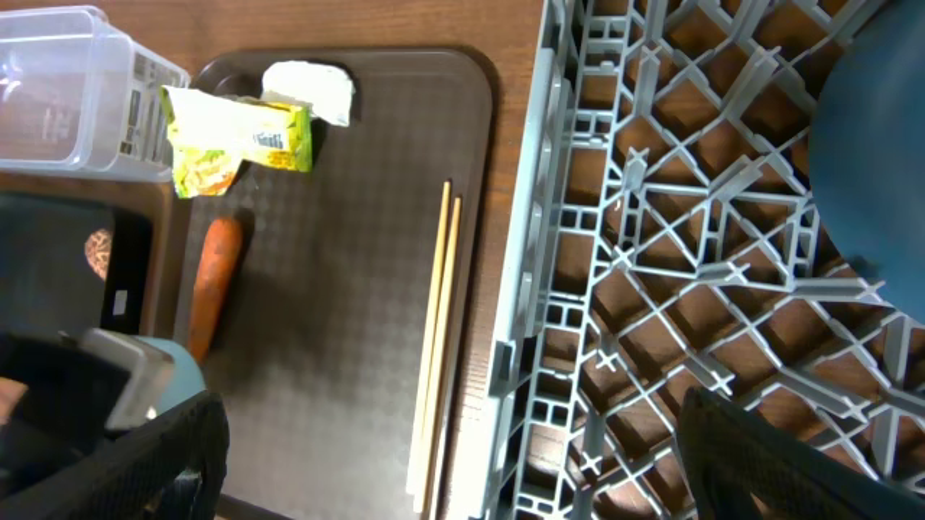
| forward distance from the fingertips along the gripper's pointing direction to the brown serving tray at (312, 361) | 25 cm |
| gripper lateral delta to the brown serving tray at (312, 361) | 12 cm left |
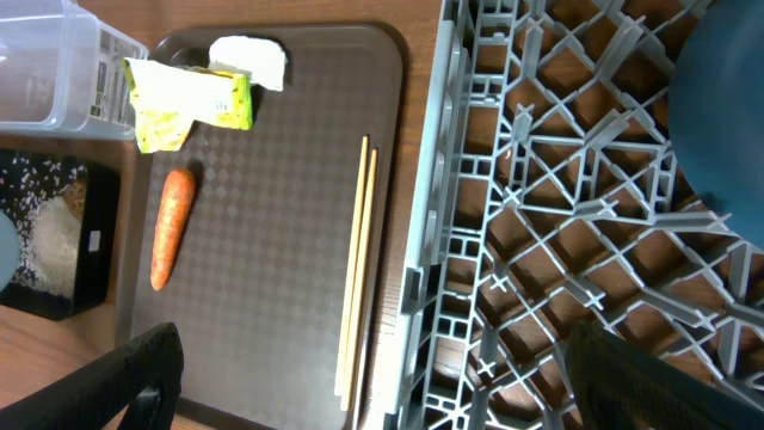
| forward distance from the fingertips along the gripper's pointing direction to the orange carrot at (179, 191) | 30 cm |
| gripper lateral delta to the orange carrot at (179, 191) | 21 cm left |
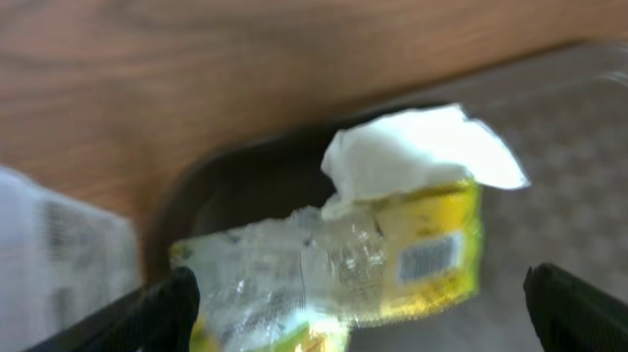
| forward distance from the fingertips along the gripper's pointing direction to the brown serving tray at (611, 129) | 12 cm |
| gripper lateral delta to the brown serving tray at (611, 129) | 14 cm right |
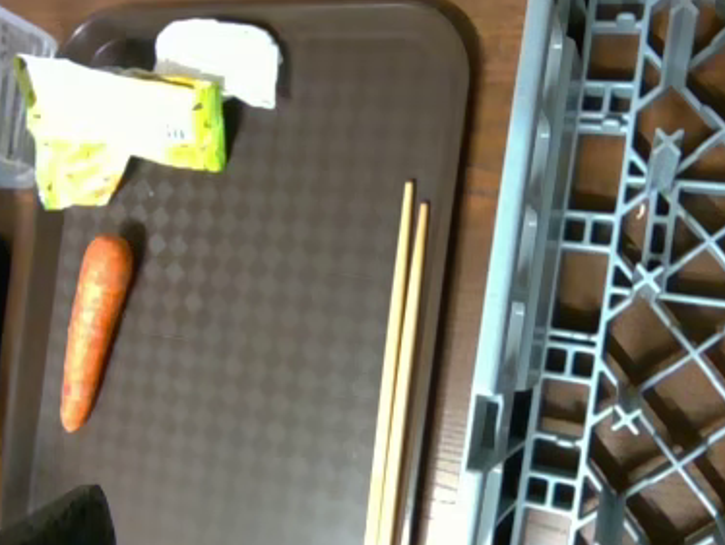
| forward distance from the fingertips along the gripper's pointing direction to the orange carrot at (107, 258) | 30 cm |
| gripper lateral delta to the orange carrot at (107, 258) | 21 cm left |
